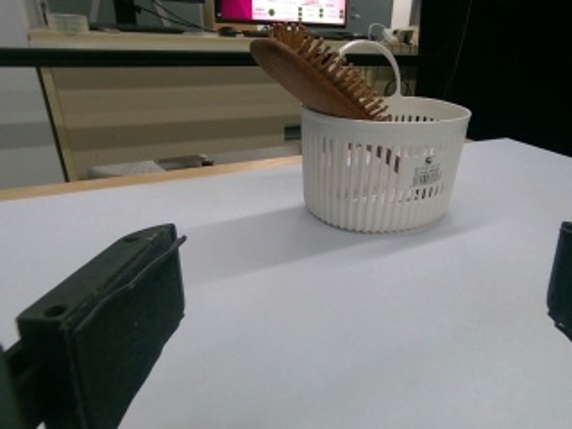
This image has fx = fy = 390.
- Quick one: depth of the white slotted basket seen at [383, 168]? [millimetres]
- Roughly 310 millimetres.
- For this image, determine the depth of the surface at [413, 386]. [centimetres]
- Its depth is about 19.4 centimetres.
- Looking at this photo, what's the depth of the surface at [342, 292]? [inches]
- Depth: 10.6 inches.
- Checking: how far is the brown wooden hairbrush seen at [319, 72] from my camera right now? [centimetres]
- I'd estimate 27.8 centimetres.
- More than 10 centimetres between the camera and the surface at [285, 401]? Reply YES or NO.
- YES
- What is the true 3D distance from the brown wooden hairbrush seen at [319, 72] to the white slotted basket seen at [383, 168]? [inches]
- Roughly 3.6 inches in a straight line.
